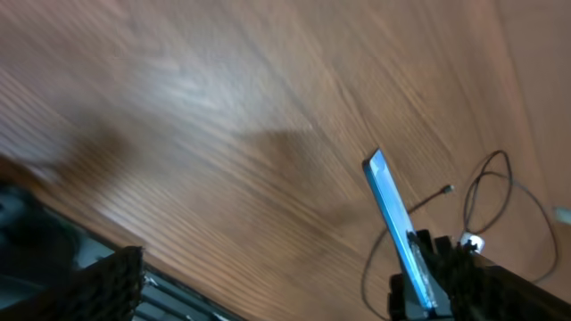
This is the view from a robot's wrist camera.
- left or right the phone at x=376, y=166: right
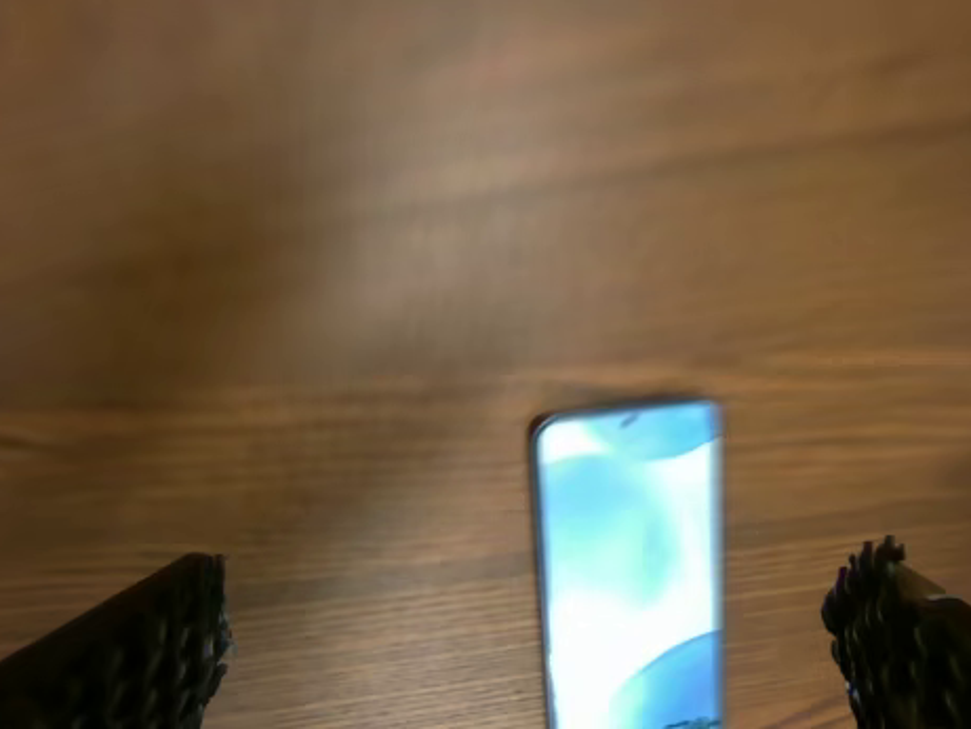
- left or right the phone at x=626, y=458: right
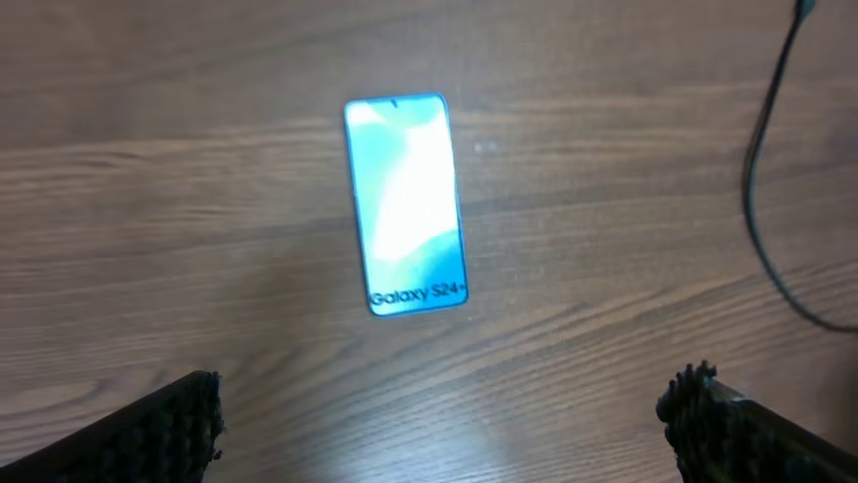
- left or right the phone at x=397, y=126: left
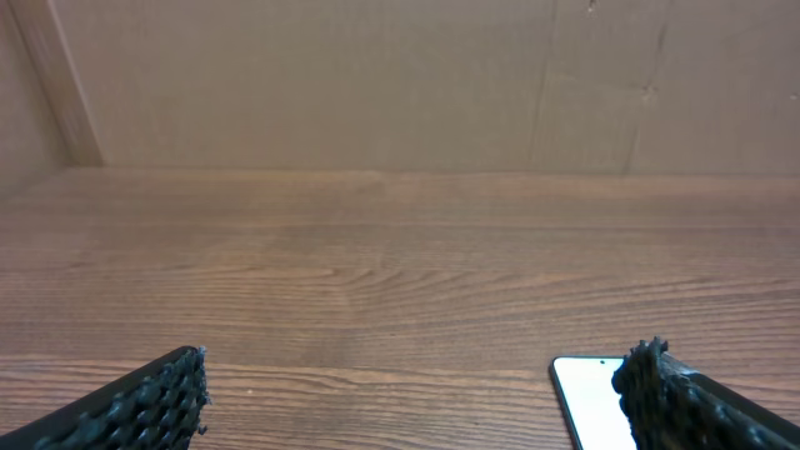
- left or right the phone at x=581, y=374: right
